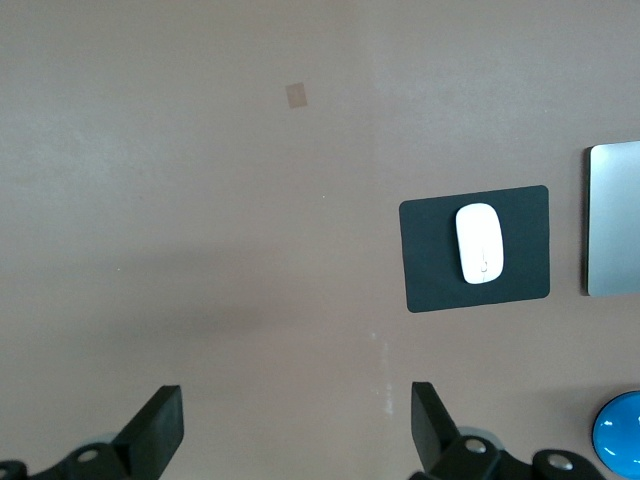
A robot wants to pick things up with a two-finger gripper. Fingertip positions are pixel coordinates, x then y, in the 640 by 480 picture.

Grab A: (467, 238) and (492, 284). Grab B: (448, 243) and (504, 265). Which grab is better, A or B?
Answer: B

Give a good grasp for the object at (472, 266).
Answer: [[449, 247], [505, 237]]

